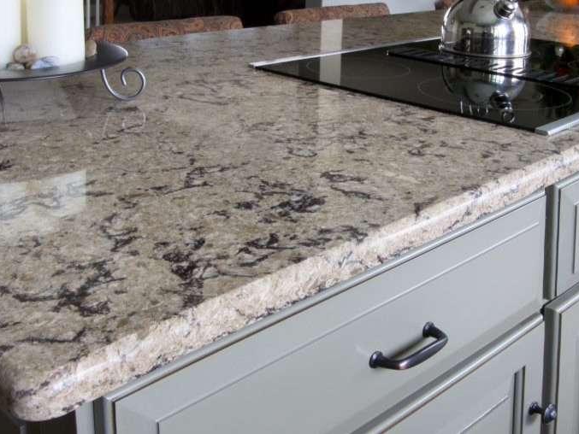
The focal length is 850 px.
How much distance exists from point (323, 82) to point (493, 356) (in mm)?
539

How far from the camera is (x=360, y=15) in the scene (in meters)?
2.69

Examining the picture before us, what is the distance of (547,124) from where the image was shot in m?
1.05

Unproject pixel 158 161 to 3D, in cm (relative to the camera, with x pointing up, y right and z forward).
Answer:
(6, -14, 92)

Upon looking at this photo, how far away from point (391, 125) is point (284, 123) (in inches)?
5.4

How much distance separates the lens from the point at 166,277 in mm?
649

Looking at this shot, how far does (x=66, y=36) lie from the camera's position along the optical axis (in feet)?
3.51

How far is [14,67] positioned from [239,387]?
0.56m

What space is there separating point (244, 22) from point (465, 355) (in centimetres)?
608

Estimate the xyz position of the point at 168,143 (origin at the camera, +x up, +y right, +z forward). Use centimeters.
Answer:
(8, -14, 99)

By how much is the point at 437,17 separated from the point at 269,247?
5.44ft

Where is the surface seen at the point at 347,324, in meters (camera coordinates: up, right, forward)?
(-0.10, 0.05, 0.75)

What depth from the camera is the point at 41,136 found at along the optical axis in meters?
1.01

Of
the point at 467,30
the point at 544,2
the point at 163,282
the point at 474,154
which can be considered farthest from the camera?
the point at 544,2

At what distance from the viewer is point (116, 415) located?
59 centimetres

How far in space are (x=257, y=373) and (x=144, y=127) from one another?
0.47m

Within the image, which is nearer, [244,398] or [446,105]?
[244,398]

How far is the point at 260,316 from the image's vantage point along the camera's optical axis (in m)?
0.65

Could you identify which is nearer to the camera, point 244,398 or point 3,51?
point 244,398

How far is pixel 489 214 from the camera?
2.91 feet

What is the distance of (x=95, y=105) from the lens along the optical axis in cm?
115

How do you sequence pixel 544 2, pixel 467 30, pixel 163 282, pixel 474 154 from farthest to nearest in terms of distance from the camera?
1. pixel 544 2
2. pixel 467 30
3. pixel 474 154
4. pixel 163 282

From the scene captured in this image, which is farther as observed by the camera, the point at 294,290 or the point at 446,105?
the point at 446,105
